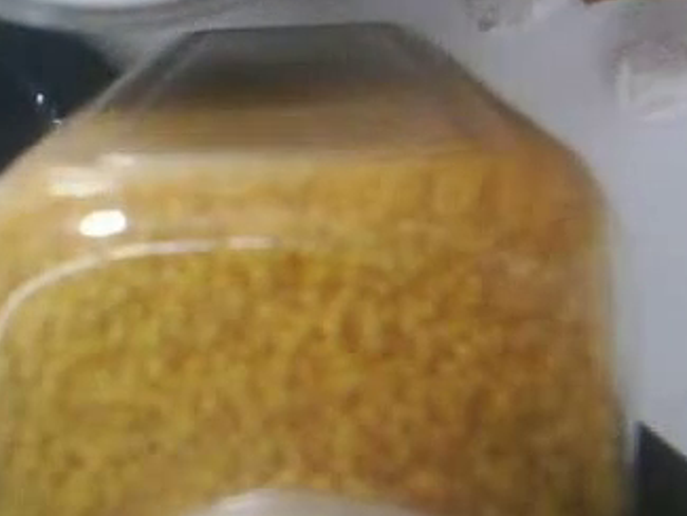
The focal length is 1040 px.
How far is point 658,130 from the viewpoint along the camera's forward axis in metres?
0.241

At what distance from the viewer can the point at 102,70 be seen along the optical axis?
8.27 inches

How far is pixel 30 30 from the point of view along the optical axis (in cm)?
20.1

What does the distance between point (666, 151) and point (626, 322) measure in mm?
42

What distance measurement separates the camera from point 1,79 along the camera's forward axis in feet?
0.648

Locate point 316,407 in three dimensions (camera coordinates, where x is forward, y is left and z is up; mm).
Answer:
(80, 2, -11)

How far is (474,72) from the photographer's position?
23.2 cm

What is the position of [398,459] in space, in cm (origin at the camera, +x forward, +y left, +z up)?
(8.1, -0.4, -1.5)

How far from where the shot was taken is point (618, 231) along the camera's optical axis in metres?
0.248

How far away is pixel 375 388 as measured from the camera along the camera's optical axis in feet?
0.263

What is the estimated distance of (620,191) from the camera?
0.245 meters

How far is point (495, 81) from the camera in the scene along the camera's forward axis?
0.235m

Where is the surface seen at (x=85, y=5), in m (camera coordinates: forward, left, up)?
(0.103, 0.026, 0.026)
